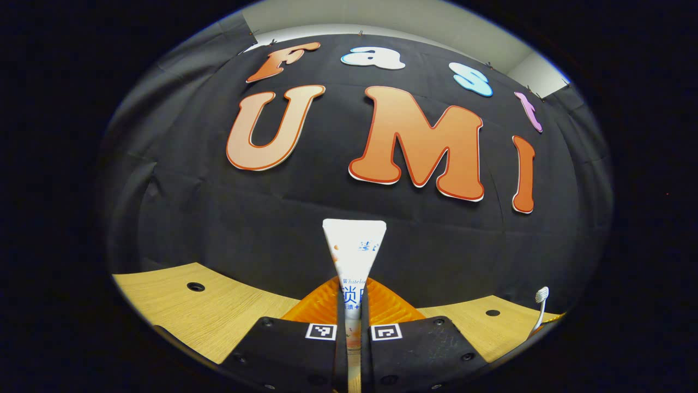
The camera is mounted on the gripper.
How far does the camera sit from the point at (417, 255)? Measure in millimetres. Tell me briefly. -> Close to 404 mm.
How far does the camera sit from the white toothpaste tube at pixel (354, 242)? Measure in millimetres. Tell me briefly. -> Close to 119 mm.
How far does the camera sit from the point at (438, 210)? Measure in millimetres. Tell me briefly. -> Close to 404 mm.
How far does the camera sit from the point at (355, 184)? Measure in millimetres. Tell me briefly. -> Close to 408 mm.
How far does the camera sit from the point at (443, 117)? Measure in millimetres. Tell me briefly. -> Close to 407 mm.
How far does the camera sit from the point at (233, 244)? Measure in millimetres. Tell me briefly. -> Close to 420 mm.
